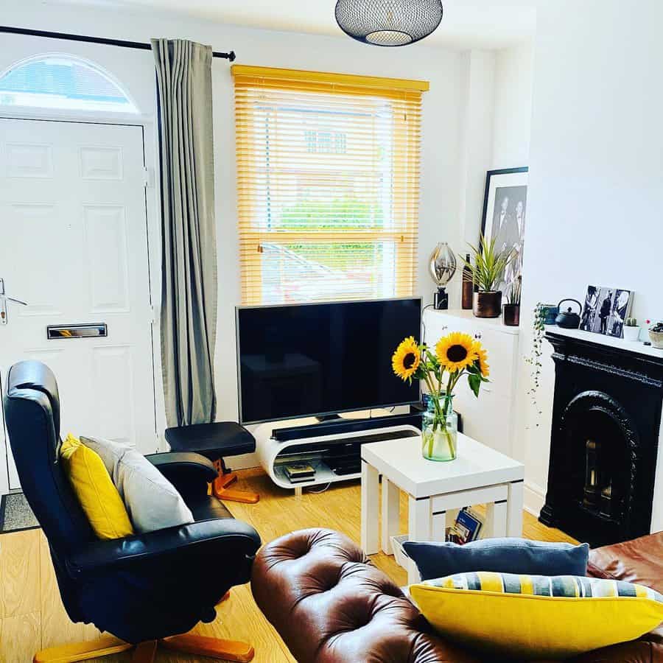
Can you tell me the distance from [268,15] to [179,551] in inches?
113

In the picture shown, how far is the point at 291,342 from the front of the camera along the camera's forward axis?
12.1ft

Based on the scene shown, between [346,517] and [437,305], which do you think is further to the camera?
[437,305]

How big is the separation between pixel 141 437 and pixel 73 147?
1709 mm

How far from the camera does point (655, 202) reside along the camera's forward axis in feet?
8.80

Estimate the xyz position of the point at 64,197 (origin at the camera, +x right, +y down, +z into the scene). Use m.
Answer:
(-1.47, -0.74, 3.54)

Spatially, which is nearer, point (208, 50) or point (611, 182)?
point (611, 182)

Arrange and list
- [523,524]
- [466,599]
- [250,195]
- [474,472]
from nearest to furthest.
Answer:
1. [466,599]
2. [474,472]
3. [523,524]
4. [250,195]

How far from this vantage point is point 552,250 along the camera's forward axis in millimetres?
3273

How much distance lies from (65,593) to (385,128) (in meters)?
3.27

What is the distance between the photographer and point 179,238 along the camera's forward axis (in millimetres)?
3619

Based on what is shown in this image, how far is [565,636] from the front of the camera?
47.4 inches

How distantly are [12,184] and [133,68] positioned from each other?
914mm

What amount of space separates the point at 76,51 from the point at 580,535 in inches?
142

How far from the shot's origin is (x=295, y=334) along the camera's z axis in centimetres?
370

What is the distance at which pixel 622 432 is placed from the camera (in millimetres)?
2832

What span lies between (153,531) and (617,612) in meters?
1.39

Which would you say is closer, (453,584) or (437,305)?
(453,584)

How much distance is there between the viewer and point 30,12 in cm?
334

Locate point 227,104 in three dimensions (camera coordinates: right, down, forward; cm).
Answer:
(-61, -133, 378)

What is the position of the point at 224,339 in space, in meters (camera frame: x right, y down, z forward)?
(-0.66, 0.05, 3.97)

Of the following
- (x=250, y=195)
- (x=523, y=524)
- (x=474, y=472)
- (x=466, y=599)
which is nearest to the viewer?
(x=466, y=599)

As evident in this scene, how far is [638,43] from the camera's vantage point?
8.95 feet
